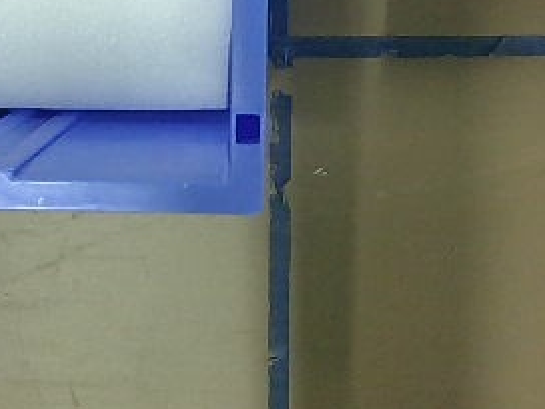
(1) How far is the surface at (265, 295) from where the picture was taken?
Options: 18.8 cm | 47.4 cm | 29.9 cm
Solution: 47.4 cm
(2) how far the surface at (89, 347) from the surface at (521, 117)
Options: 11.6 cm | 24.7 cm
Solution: 24.7 cm
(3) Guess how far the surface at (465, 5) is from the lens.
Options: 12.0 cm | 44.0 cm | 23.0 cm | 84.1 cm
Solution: 44.0 cm
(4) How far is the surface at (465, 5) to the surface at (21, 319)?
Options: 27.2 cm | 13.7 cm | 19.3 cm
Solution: 27.2 cm
